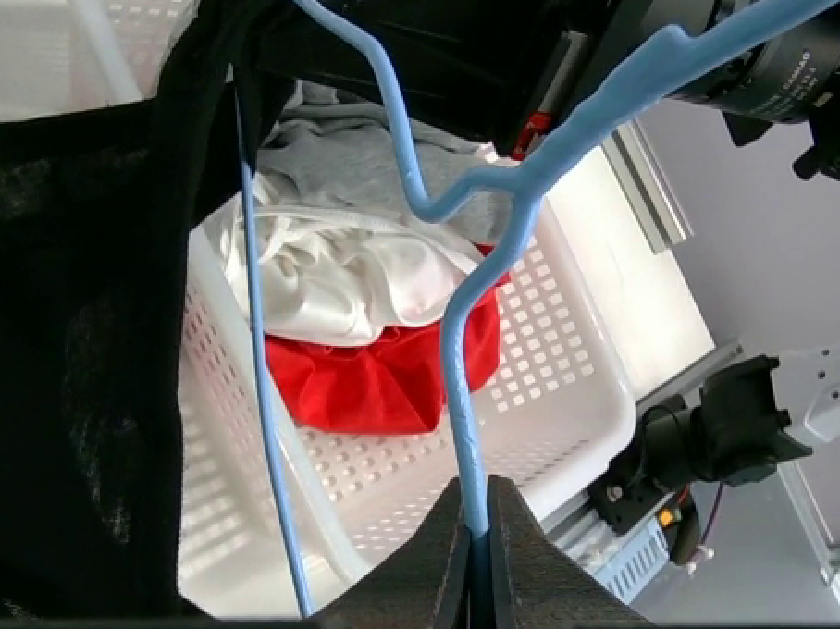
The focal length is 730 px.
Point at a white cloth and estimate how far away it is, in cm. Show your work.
Location: (346, 274)
Edge pixels: (336, 344), (370, 215)
Apparent size = √((370 - 336)² + (344 - 215)²) = 133 px
True size ≈ 6.7 cm
Depth = focal length × true size / apparent size = 730 × 6.7 / 133 = 36.8 cm
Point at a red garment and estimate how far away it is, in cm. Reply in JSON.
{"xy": [380, 389], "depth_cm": 43.9}
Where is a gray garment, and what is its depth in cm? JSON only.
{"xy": [330, 145], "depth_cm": 34.7}
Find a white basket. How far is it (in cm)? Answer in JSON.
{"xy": [555, 407], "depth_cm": 49.6}
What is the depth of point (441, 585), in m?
0.086
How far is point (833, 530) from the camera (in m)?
0.893
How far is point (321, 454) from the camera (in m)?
0.427
